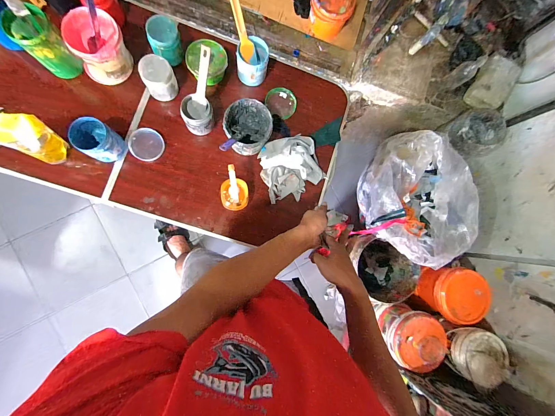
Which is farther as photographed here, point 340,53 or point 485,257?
point 340,53

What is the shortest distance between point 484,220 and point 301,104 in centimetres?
121.4

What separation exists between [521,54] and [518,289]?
4.470ft

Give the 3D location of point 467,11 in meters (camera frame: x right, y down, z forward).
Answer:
(0.994, -1.026, 1.372)

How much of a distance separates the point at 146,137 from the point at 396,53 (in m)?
1.455

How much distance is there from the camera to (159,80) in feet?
2.301

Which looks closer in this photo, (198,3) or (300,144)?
(300,144)

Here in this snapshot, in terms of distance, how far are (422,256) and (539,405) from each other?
0.591 m

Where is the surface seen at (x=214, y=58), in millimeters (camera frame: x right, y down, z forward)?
(-180, -428, 751)

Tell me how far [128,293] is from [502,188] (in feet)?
6.506

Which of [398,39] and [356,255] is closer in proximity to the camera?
[356,255]

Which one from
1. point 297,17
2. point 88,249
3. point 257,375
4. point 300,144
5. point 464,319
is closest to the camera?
point 257,375

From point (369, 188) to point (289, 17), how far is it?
1066 mm

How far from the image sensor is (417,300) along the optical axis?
3.887 feet

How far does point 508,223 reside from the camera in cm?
127.0

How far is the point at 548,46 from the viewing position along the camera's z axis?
1.348 m

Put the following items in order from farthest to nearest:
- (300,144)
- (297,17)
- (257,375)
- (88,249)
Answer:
(297,17) > (88,249) > (300,144) > (257,375)

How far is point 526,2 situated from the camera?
138.9 cm

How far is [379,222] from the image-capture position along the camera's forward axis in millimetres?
1149

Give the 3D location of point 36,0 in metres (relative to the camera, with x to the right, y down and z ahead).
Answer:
(-0.603, -0.519, 0.657)

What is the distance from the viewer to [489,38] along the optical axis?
159.2 cm

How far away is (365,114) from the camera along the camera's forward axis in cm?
163.9

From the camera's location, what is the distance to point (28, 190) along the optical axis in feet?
4.675
